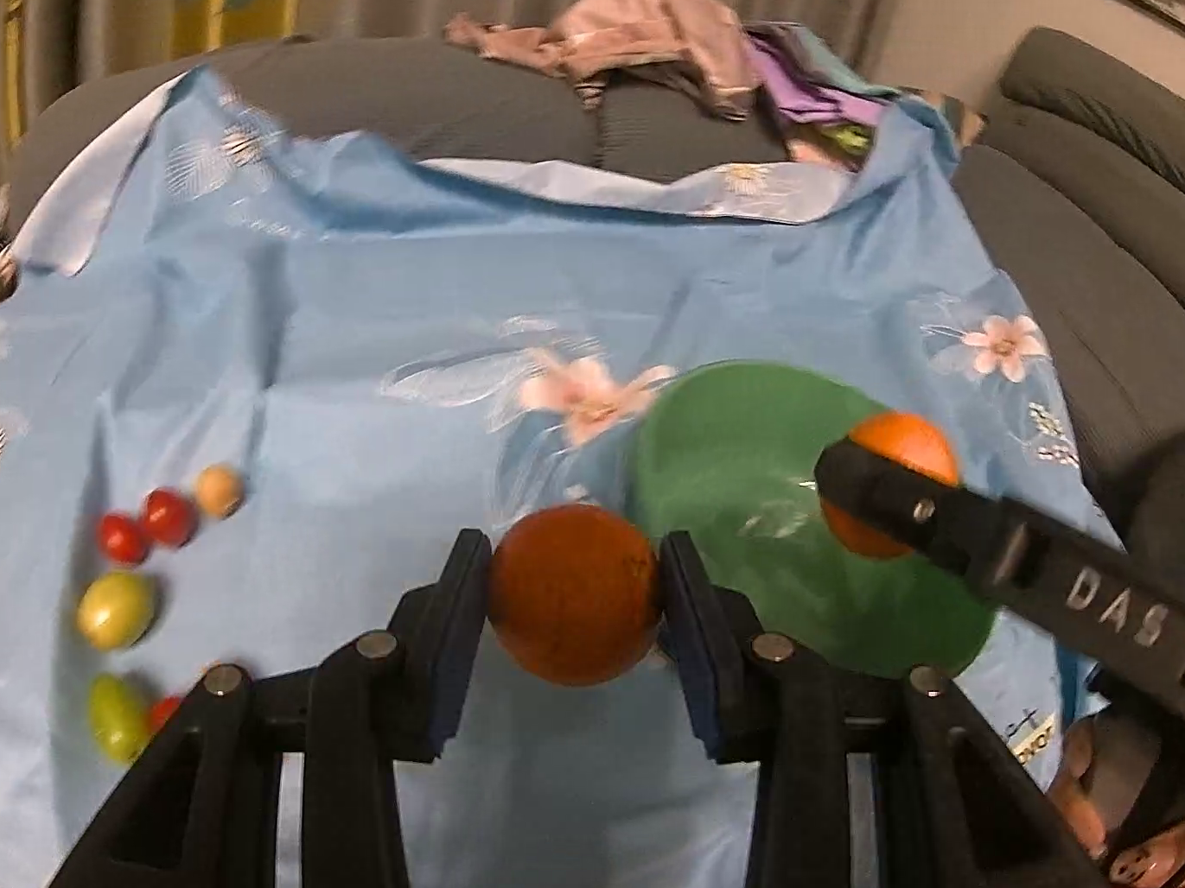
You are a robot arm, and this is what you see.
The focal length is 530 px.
[request] If the box drawn around the red tomato located at (169, 519) is expanded until it covers the small orange fruit located at (572, 574) too, which vertical edge of the box stays where it was, the right or left one?
[reply] left
[request] Seen from the camera, does reaching the small orange fruit located at (572, 574) from its left put the hand between the red tomato located at (169, 519) and the small orange fruit located at (572, 574)?
[reply] yes
[request] Of the statements the red tomato located at (169, 519) is nearer or the small orange fruit located at (572, 574) is nearer, regarding closeness to the lens, which one holds?
[reply] the small orange fruit is nearer
